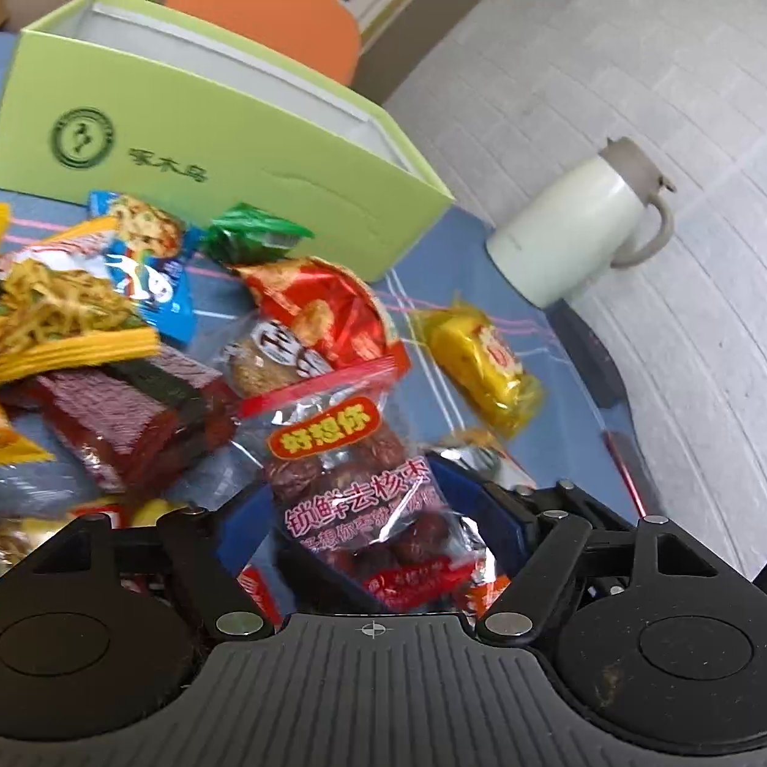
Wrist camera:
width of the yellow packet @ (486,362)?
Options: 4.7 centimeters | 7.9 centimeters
4.7 centimeters

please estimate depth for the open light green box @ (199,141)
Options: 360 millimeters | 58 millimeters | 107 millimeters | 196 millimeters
196 millimeters

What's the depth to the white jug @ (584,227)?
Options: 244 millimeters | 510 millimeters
510 millimeters

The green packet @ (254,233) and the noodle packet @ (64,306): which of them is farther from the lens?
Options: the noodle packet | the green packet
the green packet

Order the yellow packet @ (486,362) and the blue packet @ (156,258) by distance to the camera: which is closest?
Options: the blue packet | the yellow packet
the blue packet

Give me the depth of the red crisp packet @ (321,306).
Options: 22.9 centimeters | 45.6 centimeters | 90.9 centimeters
22.9 centimeters

